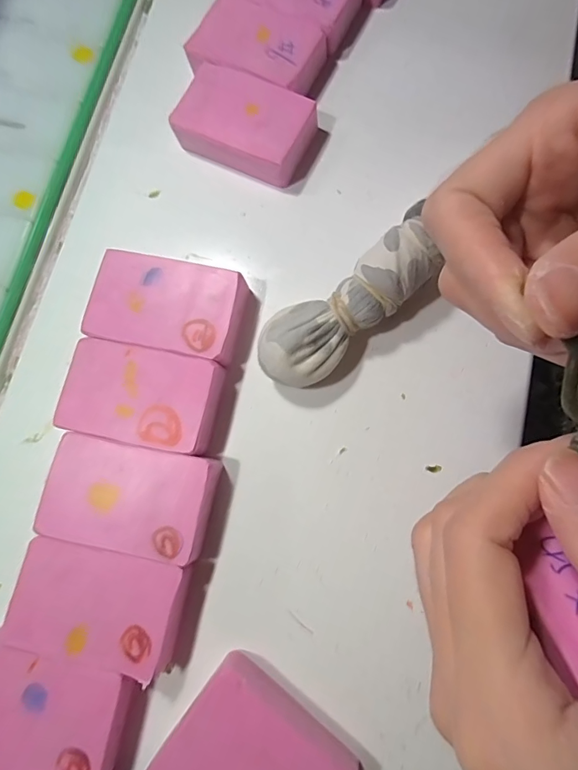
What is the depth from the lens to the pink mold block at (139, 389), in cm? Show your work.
Edge pixels: (64, 381), (216, 412)
True size parallel to the image plane ≈ 7.4 cm
Size in pixels = √((216 − 64)² + (412 − 381)²) = 155 px
Focal length ≈ 420 px
Distance from the camera = focal length × true size ÷ size in pixels = 420 × 7.4 ÷ 155 = 20.1 cm
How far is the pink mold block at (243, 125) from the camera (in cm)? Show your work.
Edge pixels: (180, 99), (306, 151)
True size parallel to the image plane ≈ 7.4 cm
Size in pixels = √((306 − 180)² + (151 − 99)²) = 136 px
Distance from the camera = focal length × true size ÷ size in pixels = 420 × 7.4 ÷ 136 = 22.9 cm
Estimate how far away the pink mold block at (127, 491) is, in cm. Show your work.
Edge pixels: (45, 480), (209, 515)
True size parallel to the image plane ≈ 7.5 cm
Size in pixels = √((209 − 45)² + (515 − 480)²) = 168 px
Distance from the camera = focal length × true size ÷ size in pixels = 420 × 7.5 ÷ 168 = 18.8 cm
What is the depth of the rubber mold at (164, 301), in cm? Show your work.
Edge pixels: (92, 288), (242, 320)
True size parallel to the image plane ≈ 7.6 cm
Size in pixels = √((242 − 92)² + (320 − 288)²) = 153 px
Distance from the camera = focal length × true size ÷ size in pixels = 420 × 7.6 ÷ 153 = 20.9 cm
